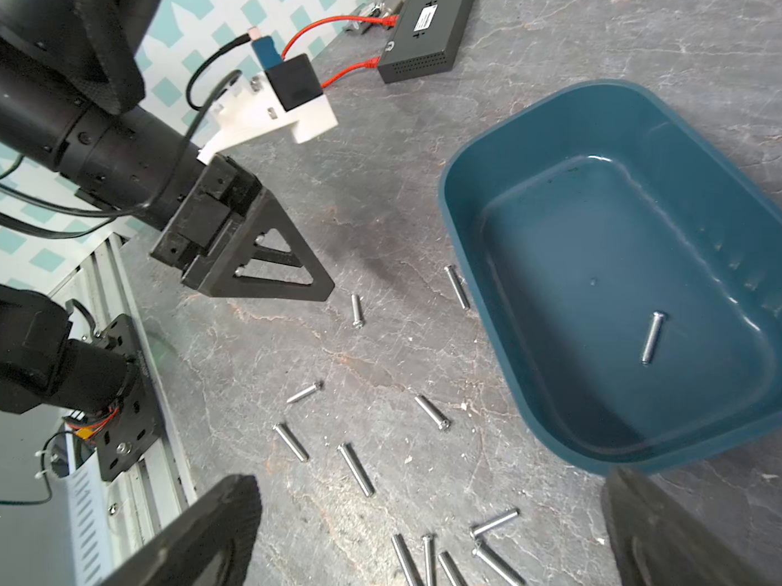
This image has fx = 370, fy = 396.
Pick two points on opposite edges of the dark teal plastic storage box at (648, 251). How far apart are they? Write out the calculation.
Actual size ≈ 25.3 cm
Edges: (580, 84), (729, 447)
Apparent size = √((729 - 580)² + (447 - 84)²) = 392 px
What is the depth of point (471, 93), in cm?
44.1
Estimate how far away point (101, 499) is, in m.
0.366
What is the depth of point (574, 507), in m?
0.229
